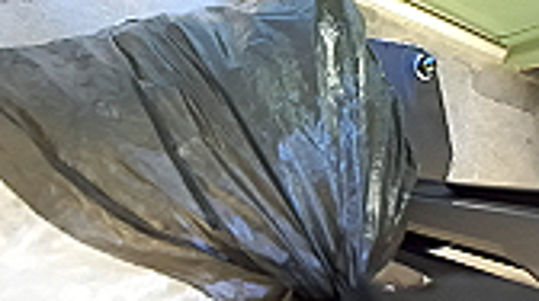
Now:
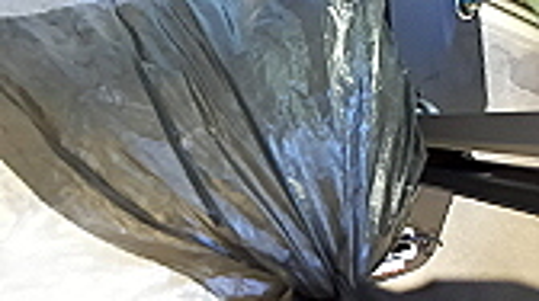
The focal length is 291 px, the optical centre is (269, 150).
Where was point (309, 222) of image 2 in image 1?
moved
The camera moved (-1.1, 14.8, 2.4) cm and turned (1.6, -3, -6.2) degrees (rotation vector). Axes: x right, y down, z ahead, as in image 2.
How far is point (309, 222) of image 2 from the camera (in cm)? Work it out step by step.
Same point in image 1: it moved, so can't triangulate
Depth by eye ≈ 12.4 cm
